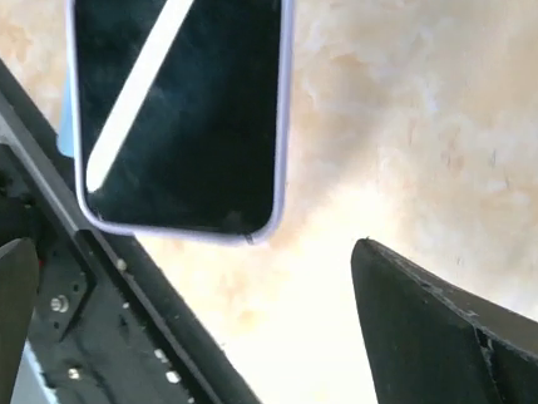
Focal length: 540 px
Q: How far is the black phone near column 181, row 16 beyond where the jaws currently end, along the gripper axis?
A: 6.9 centimeters
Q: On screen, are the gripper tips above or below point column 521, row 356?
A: above
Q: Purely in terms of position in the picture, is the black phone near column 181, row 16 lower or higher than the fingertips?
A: higher
